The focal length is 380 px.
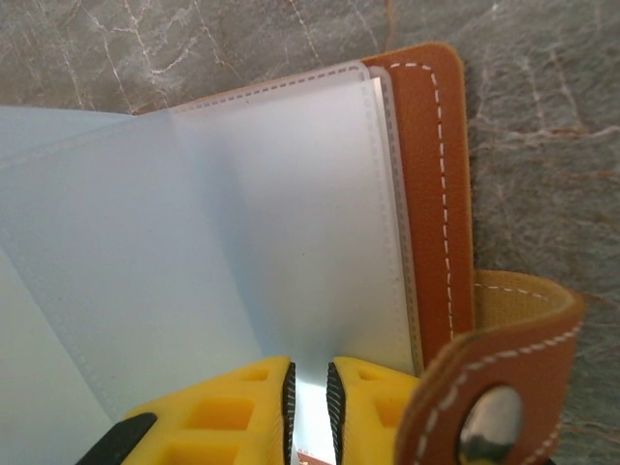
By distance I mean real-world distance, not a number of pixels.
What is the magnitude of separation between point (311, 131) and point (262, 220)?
0.026 m

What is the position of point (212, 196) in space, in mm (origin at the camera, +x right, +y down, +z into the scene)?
(-26, -9, 97)

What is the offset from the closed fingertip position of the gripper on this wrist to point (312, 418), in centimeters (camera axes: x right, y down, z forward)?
(-0.1, 1.7, 1.1)

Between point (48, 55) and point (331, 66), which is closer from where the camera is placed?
point (331, 66)

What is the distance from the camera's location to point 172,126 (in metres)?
0.096

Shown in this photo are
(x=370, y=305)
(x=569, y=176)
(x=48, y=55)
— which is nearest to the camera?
(x=569, y=176)

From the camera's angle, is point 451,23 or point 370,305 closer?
point 451,23

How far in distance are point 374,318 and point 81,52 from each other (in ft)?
0.382

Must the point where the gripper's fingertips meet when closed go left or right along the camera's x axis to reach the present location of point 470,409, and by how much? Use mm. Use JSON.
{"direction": "right", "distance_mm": 19}

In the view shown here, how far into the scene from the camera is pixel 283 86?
0.080 m

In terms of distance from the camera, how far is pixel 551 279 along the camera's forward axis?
0.218 feet

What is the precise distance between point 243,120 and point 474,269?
0.194ft

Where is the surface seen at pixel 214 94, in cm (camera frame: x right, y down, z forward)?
(-2.5, -3.3, 9.3)

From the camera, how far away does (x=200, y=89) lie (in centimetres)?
9.5

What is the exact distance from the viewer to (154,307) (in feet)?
0.340

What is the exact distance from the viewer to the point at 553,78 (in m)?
0.059

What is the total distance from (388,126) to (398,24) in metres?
0.018

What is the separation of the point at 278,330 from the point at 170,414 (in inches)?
1.62

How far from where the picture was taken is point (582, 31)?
0.056 metres

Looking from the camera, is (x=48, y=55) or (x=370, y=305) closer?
(x=370, y=305)

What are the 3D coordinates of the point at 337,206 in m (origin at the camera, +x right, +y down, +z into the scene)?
(0.005, -0.005, 0.082)

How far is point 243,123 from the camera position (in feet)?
0.286

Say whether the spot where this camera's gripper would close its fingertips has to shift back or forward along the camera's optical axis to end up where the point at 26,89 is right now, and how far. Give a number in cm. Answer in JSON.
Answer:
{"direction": "forward", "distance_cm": 4.2}

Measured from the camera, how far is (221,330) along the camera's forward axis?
0.351ft

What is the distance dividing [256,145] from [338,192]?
2.3 centimetres

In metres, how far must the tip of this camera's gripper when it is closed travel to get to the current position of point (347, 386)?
0.022

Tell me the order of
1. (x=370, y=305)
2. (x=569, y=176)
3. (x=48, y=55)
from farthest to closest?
(x=48, y=55)
(x=370, y=305)
(x=569, y=176)
